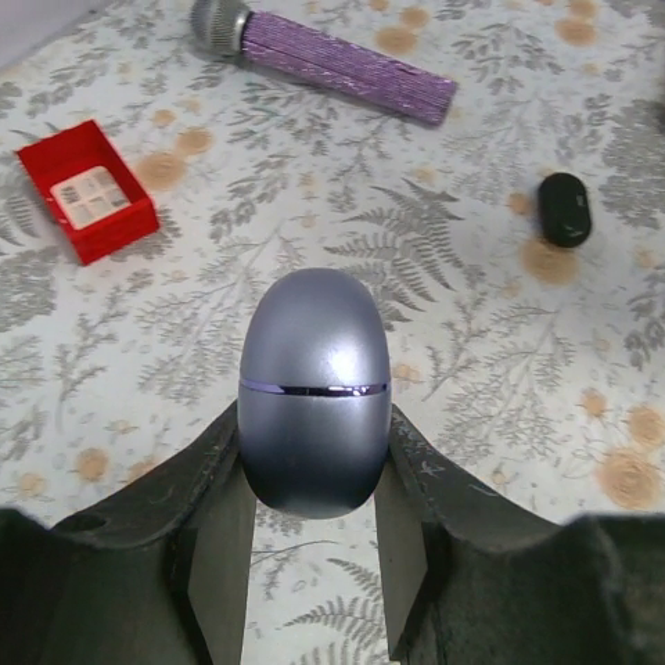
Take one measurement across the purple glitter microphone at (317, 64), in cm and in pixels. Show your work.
True span ≈ 3.9 cm
Opposite edges: (312, 82), (328, 36)
Apparent span = √((328 - 312)² + (82 - 36)²) = 49 px
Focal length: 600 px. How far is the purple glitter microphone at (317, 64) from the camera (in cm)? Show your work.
Distance from the camera = focal length × true span / apparent span = 600 × 3.9 / 49 = 47.8 cm
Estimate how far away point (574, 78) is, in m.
0.554
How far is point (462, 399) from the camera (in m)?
0.406
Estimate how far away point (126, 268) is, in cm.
43.6
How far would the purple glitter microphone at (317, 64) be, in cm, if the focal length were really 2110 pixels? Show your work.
Distance from the camera = focal length × true span / apparent span = 2110 × 3.9 / 49 = 167.9 cm
